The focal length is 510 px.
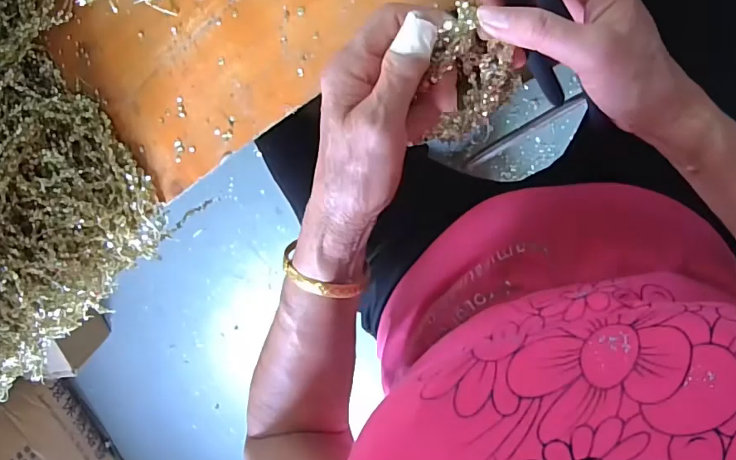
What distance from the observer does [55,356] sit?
118.8 cm

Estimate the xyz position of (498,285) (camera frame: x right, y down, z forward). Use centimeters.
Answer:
(8.3, 3.6, 32.0)

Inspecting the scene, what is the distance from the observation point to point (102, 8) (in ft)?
1.136

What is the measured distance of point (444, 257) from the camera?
0.379 m

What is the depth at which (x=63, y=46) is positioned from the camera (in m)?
0.366

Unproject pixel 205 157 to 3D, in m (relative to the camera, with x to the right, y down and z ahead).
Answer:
(-0.126, -0.054, 0.376)

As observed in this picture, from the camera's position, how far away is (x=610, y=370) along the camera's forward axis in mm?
186

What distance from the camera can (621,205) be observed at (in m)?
0.327

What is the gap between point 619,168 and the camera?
1.495 feet

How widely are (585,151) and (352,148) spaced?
0.313 meters

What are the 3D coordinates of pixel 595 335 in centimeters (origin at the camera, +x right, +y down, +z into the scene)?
(9.6, 4.7, 20.1)

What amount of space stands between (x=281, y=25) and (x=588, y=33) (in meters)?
0.208

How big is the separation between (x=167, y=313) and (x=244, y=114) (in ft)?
3.434

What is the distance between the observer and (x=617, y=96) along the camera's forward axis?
0.679 feet

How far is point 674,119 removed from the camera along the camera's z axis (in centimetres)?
20.6
